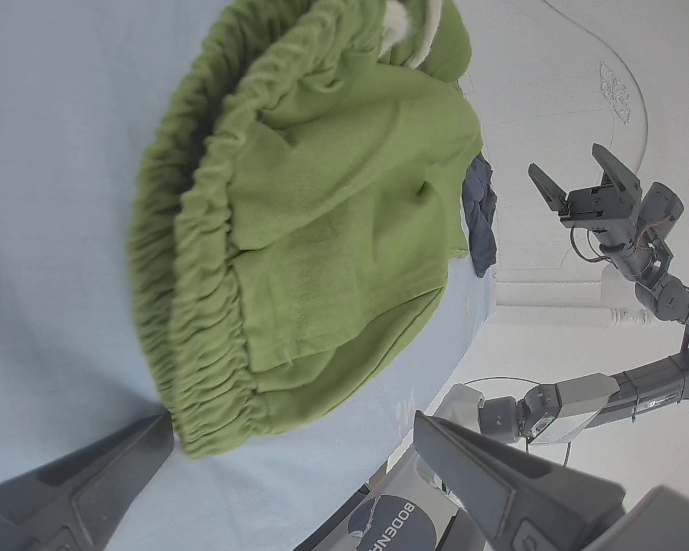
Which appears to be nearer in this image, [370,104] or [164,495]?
[164,495]

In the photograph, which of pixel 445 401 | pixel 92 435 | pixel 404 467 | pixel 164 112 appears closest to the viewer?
pixel 92 435

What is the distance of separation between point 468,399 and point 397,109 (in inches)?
18.73

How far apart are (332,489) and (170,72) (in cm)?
22.9

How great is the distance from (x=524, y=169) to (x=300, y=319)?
0.984 m

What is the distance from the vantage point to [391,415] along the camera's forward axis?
20.9 cm

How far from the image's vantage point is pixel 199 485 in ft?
0.237

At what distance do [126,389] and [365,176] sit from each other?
0.110 metres

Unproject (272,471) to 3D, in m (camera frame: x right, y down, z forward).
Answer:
(-0.030, 0.092, 0.102)

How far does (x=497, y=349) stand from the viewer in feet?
2.336

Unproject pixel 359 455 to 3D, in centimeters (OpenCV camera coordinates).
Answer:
(1.5, 12.6, 16.5)

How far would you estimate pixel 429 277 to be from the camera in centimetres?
18.5

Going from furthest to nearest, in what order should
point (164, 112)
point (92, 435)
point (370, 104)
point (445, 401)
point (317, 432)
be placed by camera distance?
point (445, 401), point (317, 432), point (370, 104), point (164, 112), point (92, 435)

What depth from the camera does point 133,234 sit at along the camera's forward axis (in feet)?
0.195

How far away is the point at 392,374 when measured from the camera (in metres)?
0.207

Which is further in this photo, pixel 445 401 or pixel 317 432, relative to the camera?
pixel 445 401

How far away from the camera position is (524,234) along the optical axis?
0.799 m

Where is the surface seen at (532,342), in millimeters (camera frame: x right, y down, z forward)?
(582, 192, 730)

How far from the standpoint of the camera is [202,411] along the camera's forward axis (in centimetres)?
7.1

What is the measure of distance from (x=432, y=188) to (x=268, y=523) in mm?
251

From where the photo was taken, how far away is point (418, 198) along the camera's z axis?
198 millimetres

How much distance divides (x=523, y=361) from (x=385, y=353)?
31.22 inches
